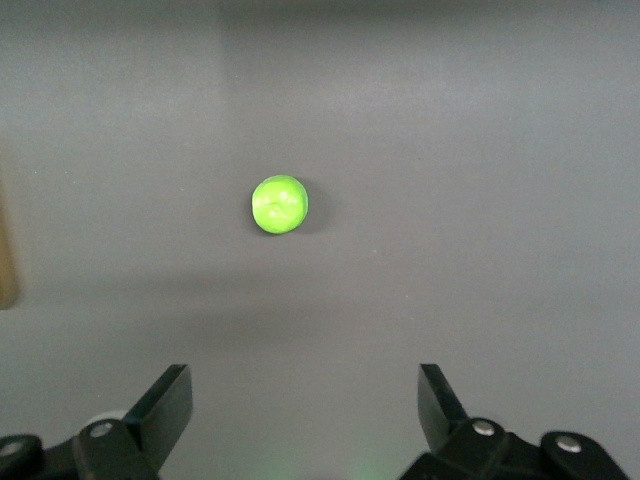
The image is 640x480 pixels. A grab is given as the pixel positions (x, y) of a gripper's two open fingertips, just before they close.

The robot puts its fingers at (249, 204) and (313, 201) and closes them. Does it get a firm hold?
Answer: Yes

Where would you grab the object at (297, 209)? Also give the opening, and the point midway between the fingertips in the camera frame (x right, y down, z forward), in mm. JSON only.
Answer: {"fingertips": [[254, 182], [307, 224]], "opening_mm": 90, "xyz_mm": [-56, -51, 521]}

